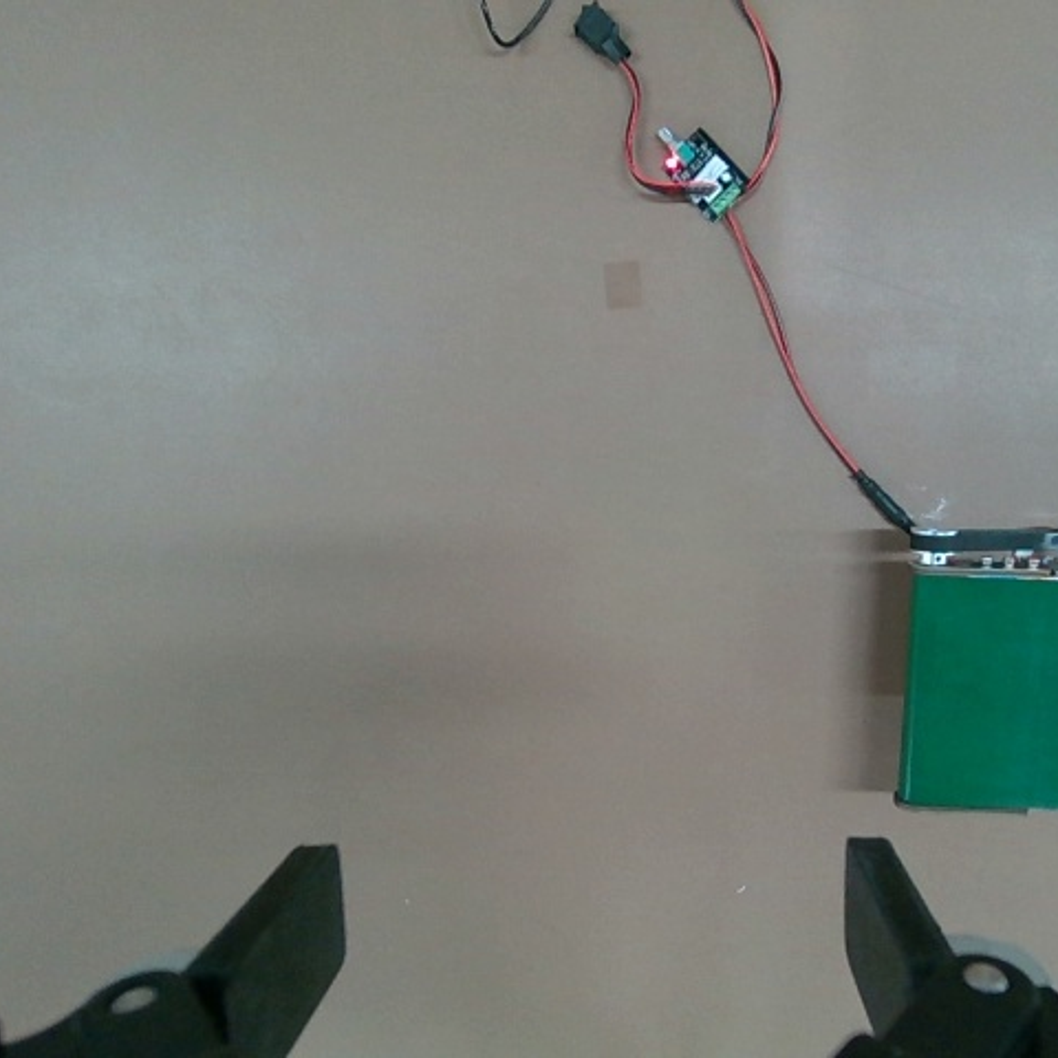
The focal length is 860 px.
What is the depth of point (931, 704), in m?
0.531
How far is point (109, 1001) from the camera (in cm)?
10.2
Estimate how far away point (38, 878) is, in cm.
63.8
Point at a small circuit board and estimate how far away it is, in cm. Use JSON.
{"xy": [697, 159], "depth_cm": 54.5}
